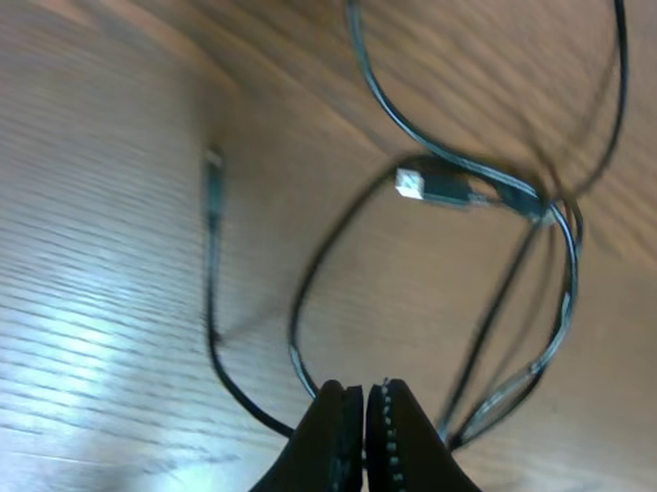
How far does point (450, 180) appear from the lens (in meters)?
0.25

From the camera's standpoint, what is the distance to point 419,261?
0.836ft

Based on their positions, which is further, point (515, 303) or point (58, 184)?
point (515, 303)

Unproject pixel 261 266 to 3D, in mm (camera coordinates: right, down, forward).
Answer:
(-33, 10, 229)

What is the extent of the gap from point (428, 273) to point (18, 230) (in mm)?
200

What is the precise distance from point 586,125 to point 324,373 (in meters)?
0.22

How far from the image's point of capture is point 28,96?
187 mm

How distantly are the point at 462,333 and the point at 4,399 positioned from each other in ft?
0.78

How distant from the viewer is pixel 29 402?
213mm

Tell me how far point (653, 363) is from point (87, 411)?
0.40 m

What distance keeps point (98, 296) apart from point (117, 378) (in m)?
0.04

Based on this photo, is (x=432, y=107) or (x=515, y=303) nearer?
(x=432, y=107)

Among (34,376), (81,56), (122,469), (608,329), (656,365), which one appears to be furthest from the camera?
(656,365)

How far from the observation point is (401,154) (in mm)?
237

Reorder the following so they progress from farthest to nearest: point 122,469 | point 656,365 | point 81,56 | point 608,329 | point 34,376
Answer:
point 656,365 → point 608,329 → point 122,469 → point 34,376 → point 81,56

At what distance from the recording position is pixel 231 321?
23.1cm

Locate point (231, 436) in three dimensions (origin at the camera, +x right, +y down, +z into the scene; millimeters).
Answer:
(-52, 103, 246)

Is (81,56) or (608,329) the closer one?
(81,56)

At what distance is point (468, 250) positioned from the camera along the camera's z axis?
0.26 metres

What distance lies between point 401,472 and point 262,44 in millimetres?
196

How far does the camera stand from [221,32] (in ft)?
0.66

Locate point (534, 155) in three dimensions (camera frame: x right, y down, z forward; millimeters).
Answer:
(126, -56, 262)

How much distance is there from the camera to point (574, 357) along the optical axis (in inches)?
12.19
